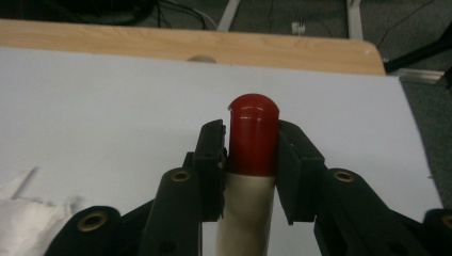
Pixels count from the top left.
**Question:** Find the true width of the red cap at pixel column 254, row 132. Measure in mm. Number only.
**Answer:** 18

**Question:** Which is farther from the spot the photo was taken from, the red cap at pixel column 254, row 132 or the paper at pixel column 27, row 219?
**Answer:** paper

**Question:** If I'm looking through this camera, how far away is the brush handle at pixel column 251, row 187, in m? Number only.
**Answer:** 0.085

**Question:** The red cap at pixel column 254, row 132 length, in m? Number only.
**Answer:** 0.030

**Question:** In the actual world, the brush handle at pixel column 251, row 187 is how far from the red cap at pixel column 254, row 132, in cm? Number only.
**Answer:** 2.0

